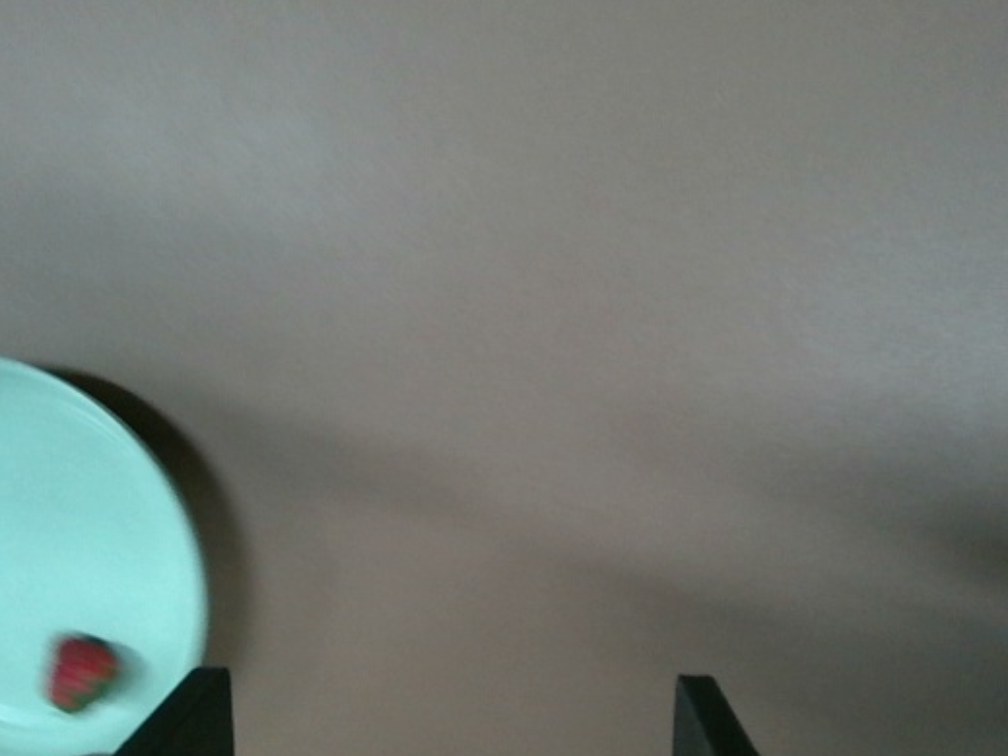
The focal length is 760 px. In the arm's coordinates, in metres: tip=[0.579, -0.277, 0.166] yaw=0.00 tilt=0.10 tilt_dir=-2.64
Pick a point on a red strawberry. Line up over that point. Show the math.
Red strawberry: pixel (88, 665)
Where the gripper would land: (510, 523)
Gap right in the picture ≈ -0.195 m
Gap up in the picture ≈ -0.066 m
Picture right, in the arm's axes = (cos(yaw), sin(yaw)) = (cos(0.00), sin(0.00)) = (1.000, 0.000)
Picture up, in the arm's axes = (-sin(yaw), cos(yaw)) = (0.000, 1.000)
Move = gap right × picture right + gap up × picture up = -0.195 × (1.000, 0.000) + (-0.066) × (0.000, 1.000) = (-0.195, -0.066) m
New position = tip + move = (0.579, -0.277) + (-0.195, -0.066) = (0.384, -0.343) m
Distance to move = √((-0.195)² + (-0.066)²) = 0.206 m
Lined up already (within 0.02 m)? 0.206 ≥ 0.02, so no
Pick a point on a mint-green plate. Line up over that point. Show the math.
Mint-green plate: pixel (32, 525)
Where the gripper would land: (510, 523)
Gap right in the picture ≈ -0.224 m
Gap up in the picture ≈ -0.003 m
Picture right, in the arm's axes = (cos(yaw), sin(yaw)) = (cos(0.00), sin(0.00)) = (1.000, 0.000)
Picture up, in the arm's axes = (-sin(yaw), cos(yaw)) = (0.000, 1.000)
Move = gap right × picture right + gap up × picture up = -0.224 × (1.000, 0.000) + (-0.003) × (0.000, 1.000) = (-0.224, -0.003) m
New position = tip + move = (0.579, -0.277) + (-0.224, -0.003) = (0.355, -0.280) m
Distance to move = √((-0.224)² + (-0.003)²) = 0.224 m
Lined up already (within 0.02 m)? 0.224 ≥ 0.02, so no
